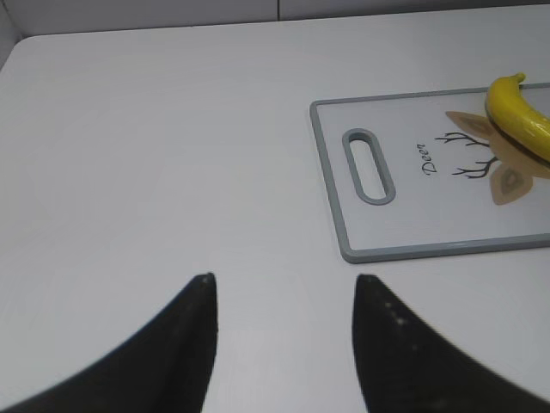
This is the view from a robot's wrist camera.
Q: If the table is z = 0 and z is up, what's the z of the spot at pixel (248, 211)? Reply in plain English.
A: Measured up from the table, the spot at pixel (248, 211) is at 0 millimeters.
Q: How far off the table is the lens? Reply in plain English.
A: The lens's height over the table is 339 millimeters.
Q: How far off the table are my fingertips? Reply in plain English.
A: The tool tip's height over the table is 226 millimeters.
